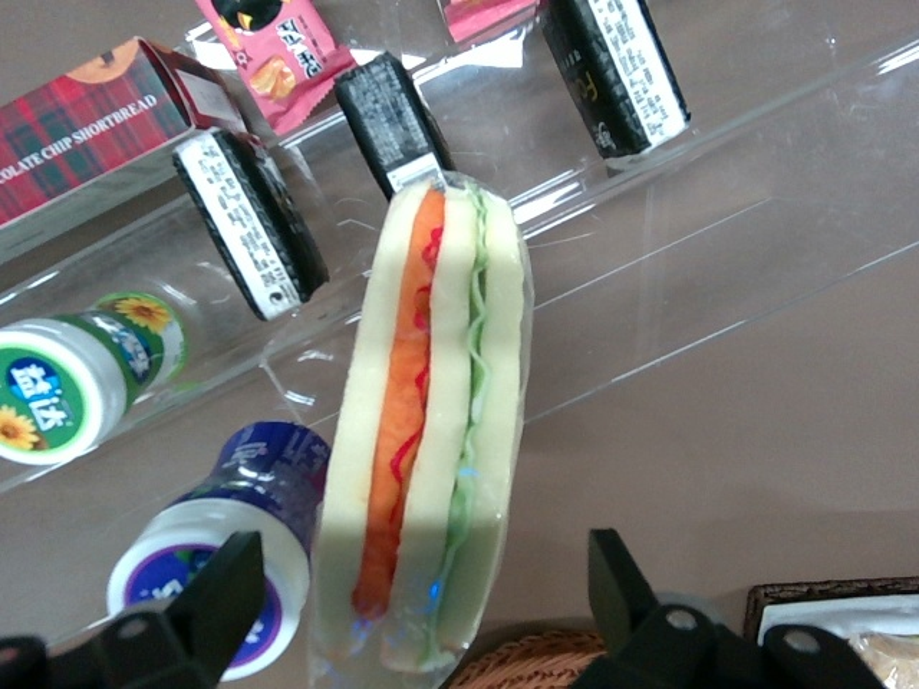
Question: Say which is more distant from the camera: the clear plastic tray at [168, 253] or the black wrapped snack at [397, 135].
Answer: That's the clear plastic tray.

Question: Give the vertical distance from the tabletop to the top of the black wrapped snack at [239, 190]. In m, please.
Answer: Its top is 0.144 m up.

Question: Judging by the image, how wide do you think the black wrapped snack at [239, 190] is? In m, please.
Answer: Approximately 0.036 m.

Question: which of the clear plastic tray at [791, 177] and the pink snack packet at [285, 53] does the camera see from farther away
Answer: It's the clear plastic tray.

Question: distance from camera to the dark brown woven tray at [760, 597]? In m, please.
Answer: The depth is 0.435 m.

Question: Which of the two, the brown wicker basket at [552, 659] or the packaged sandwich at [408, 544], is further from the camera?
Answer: The brown wicker basket is further away.

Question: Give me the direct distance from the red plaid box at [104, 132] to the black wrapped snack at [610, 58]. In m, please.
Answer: About 0.212 m.

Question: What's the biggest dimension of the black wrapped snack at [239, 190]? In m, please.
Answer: That's around 0.073 m.

